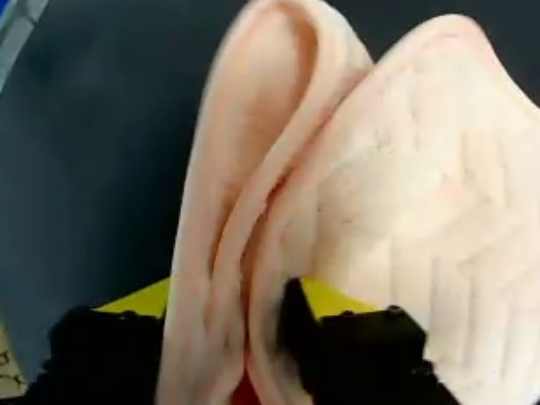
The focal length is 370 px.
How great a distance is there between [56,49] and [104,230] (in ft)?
0.823

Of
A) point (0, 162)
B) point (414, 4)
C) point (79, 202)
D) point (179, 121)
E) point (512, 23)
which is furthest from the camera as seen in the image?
point (0, 162)

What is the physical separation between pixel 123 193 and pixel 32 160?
0.173 metres

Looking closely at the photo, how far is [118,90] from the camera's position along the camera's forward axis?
11.60 inches

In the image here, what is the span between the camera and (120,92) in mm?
294

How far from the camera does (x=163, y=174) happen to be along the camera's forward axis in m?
0.257

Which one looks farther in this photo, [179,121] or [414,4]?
[179,121]

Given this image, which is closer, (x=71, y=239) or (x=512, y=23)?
(x=512, y=23)

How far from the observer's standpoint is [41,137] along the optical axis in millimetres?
348

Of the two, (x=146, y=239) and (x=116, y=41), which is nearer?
(x=146, y=239)

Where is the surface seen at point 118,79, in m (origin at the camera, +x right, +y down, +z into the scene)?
(-0.135, -0.108, 0.297)

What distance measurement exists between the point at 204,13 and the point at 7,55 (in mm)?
1704

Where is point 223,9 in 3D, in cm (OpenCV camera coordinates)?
(-3.4, -14.5, 25.1)

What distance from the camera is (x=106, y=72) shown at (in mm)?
308

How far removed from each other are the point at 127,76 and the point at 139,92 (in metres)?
0.027

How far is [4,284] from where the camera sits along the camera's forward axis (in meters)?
0.363

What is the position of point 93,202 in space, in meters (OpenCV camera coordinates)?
(-0.150, 0.003, 0.291)

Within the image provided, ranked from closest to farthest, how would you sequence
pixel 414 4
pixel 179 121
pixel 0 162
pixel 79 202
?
pixel 414 4
pixel 179 121
pixel 79 202
pixel 0 162

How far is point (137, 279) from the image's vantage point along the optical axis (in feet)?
0.853

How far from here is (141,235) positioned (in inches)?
10.29

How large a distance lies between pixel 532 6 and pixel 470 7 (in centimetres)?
4.2

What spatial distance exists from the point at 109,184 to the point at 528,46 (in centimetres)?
31.6

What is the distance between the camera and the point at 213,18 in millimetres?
255
